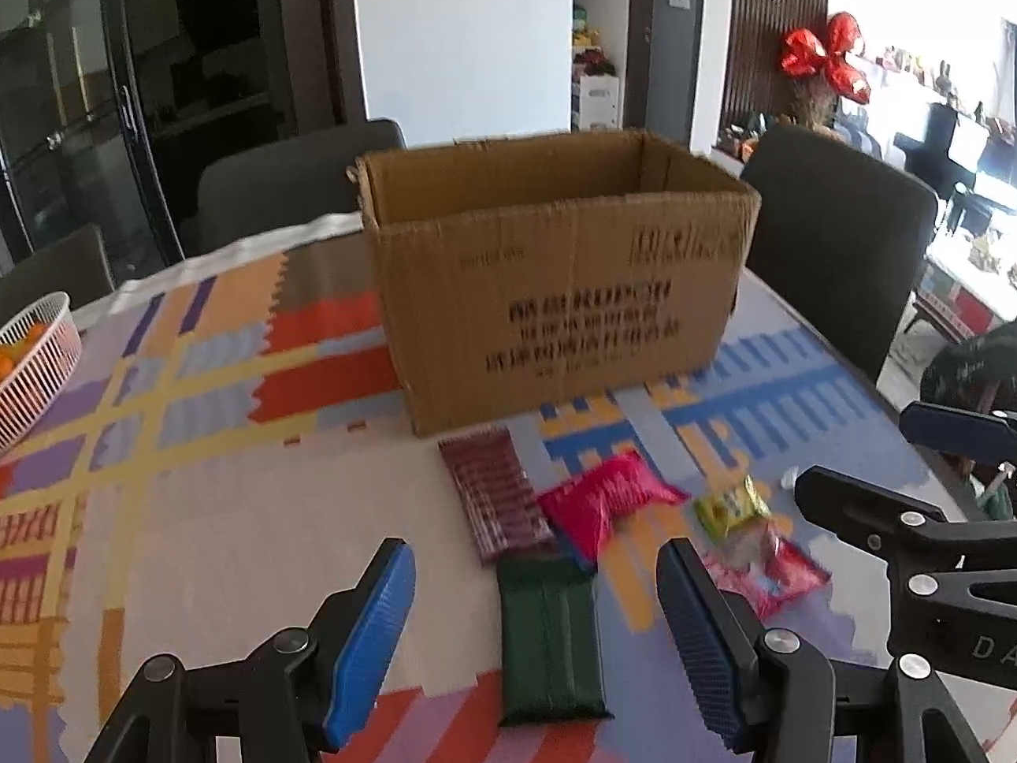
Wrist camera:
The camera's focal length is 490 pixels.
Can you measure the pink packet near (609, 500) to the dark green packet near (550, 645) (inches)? About 3.3 inches
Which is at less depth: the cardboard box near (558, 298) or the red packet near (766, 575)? The red packet
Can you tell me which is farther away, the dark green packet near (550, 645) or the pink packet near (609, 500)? The pink packet
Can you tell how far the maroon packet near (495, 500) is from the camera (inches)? About 10.9 inches
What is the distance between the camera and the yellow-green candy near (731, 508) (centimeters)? About 26.5 centimeters
